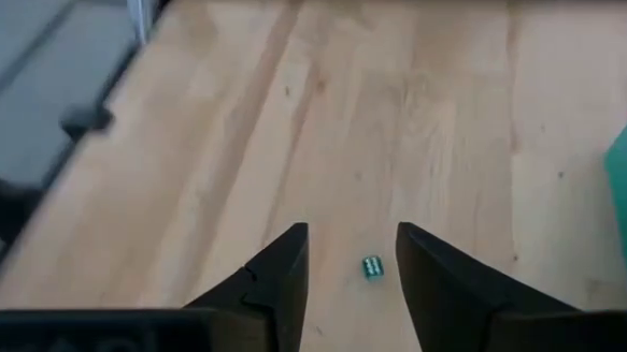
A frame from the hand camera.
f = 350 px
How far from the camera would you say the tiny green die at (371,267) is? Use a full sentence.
From the lens, the tiny green die at (371,267) is about 10.2 in away.
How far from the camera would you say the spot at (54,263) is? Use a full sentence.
From the lens, the spot at (54,263) is about 12.0 in away.
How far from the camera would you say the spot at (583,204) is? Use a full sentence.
From the lens, the spot at (583,204) is about 10.6 in away.
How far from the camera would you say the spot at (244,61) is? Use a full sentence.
From the lens, the spot at (244,61) is about 15.6 in away.
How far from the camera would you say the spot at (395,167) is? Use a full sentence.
From the lens, the spot at (395,167) is about 12.0 in away.
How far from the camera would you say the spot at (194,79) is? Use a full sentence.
From the lens, the spot at (194,79) is about 15.5 in away.
